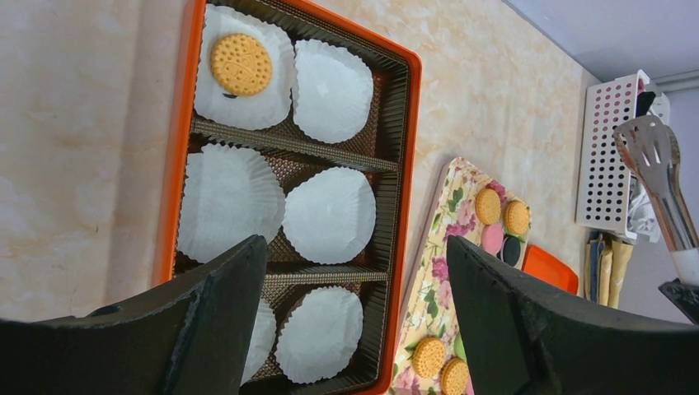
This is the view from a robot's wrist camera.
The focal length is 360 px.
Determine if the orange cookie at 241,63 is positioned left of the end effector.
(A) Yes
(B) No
A
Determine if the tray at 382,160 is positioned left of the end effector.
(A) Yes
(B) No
B
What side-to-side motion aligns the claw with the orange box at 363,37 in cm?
Right 0.6 centimetres
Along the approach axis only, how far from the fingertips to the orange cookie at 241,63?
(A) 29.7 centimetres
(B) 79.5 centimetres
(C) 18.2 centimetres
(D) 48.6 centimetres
C
